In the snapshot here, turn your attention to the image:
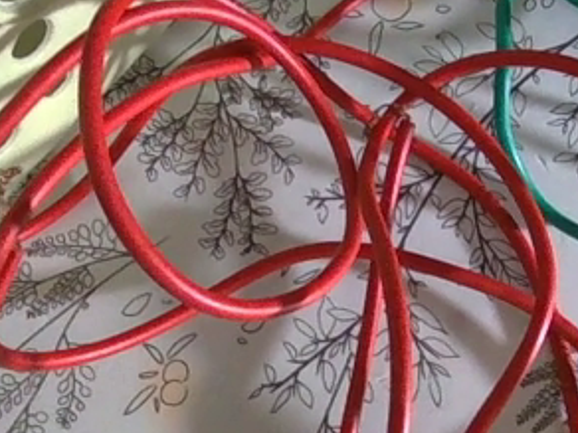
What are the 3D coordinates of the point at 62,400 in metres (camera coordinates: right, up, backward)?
(-0.044, -0.035, -0.149)

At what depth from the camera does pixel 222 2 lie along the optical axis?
0.422ft

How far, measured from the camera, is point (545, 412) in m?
0.15

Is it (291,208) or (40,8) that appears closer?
(40,8)

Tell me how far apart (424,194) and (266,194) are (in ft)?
0.11

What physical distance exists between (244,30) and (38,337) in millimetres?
73

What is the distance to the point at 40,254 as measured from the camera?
0.515ft

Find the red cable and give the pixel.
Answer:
[224, 311]

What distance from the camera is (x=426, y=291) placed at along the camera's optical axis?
0.15 m

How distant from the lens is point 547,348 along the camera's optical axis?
151 mm

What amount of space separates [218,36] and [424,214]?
2.36 inches

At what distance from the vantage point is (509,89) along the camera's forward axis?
157mm

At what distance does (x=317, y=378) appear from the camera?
0.493ft

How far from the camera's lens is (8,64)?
12.2cm

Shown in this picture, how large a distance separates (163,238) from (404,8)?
0.07m

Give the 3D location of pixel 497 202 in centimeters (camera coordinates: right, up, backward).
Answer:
(4.3, 0.3, -15.8)

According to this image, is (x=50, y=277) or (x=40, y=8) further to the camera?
(x=50, y=277)
